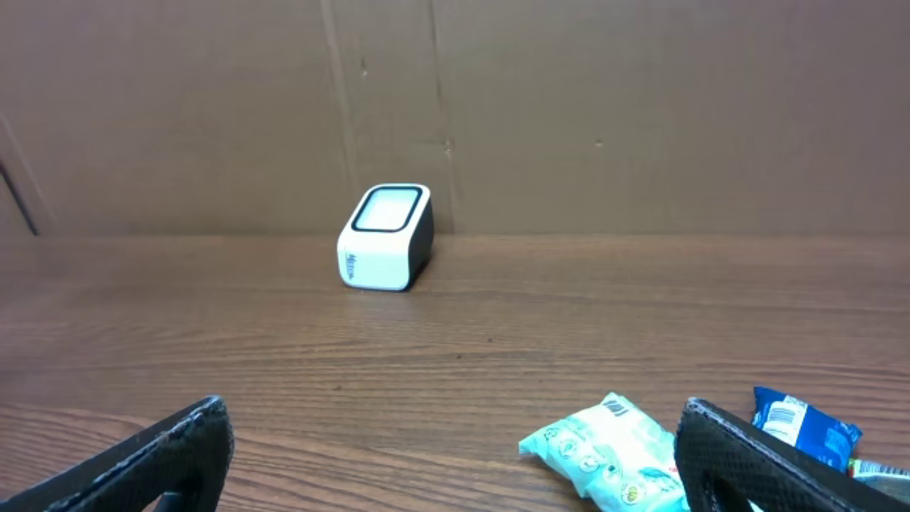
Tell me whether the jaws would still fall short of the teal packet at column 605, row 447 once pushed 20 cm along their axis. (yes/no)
no
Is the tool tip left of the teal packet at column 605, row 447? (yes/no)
yes
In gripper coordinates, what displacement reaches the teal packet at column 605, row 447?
right: 8.7 cm, down: 13.8 cm, forward: 12.1 cm
